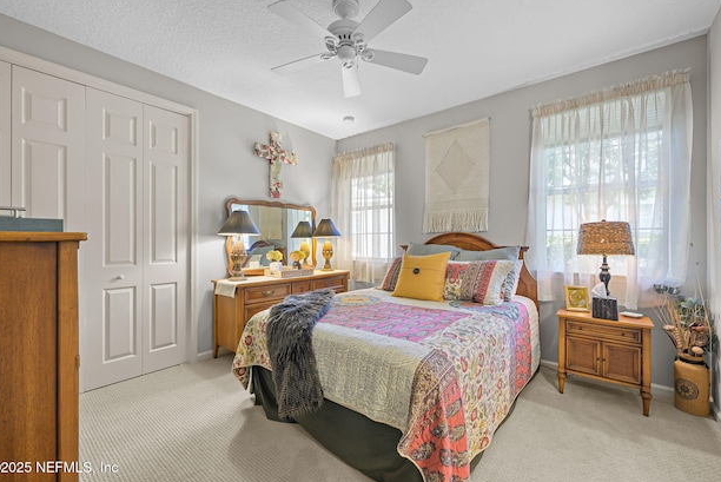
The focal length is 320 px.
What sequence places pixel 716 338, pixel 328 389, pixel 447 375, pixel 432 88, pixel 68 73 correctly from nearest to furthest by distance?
pixel 447 375, pixel 328 389, pixel 716 338, pixel 68 73, pixel 432 88

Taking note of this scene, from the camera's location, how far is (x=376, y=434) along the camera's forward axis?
160cm

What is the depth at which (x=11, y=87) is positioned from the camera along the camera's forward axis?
89.1 inches

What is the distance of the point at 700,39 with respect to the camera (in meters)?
2.30

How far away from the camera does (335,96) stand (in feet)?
11.0

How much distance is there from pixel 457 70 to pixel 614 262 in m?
2.12

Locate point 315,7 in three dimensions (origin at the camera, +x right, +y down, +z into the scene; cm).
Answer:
(-30, -155, 210)

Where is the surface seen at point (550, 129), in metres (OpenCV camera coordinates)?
(1.77, -1.04, 2.93)

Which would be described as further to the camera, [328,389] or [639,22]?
[639,22]

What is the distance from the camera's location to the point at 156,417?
2227mm

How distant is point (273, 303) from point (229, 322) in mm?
462

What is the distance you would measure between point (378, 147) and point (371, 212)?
864 millimetres

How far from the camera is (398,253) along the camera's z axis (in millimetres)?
4061

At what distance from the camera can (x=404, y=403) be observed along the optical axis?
142cm

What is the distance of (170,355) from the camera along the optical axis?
3.10 metres

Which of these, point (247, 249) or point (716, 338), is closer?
point (716, 338)

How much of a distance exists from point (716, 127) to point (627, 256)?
100 centimetres

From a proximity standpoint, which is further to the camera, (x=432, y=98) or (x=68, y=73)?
(x=432, y=98)

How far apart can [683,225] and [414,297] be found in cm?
207

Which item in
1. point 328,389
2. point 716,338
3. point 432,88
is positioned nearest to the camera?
point 328,389

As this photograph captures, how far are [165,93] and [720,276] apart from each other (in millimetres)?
4603

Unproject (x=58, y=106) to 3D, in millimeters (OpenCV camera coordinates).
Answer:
(-2312, -1029, 2463)

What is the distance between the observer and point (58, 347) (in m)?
0.83
